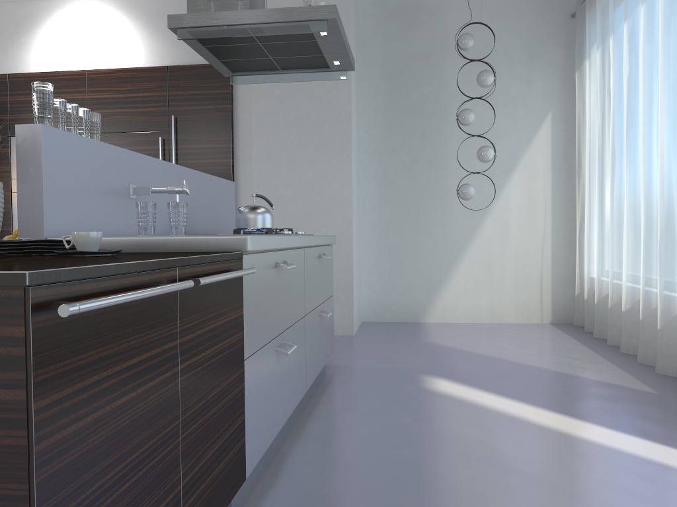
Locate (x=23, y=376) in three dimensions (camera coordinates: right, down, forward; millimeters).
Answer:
(-465, 182, 865)

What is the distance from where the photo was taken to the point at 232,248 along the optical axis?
1940 mm

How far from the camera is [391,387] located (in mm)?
3480

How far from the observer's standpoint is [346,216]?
5305mm

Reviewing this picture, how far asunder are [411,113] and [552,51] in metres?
1.51

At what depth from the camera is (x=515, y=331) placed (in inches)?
216

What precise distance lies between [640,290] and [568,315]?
1749 mm

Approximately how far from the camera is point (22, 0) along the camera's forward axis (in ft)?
18.5

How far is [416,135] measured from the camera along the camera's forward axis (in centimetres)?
605

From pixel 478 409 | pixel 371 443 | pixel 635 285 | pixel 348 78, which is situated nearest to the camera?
pixel 371 443

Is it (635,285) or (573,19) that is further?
(573,19)

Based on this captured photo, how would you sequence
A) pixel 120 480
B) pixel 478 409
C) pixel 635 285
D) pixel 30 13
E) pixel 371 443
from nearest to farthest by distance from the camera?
pixel 120 480
pixel 371 443
pixel 478 409
pixel 635 285
pixel 30 13

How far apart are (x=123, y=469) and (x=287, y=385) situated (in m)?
1.50

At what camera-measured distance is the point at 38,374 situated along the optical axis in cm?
88

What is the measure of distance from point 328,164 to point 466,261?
1.82 meters

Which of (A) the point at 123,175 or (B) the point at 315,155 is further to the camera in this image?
(B) the point at 315,155

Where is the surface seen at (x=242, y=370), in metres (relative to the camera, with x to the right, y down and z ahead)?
(-0.32, 0.38, 1.92)

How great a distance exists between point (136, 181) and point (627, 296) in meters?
3.52

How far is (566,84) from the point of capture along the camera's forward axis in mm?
5853

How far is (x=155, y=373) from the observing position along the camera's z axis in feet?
4.18

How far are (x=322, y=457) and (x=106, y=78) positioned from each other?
449cm

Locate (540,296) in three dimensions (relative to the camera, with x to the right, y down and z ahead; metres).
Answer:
(2.05, 0.43, 5.95)

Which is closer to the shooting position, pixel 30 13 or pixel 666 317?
pixel 666 317
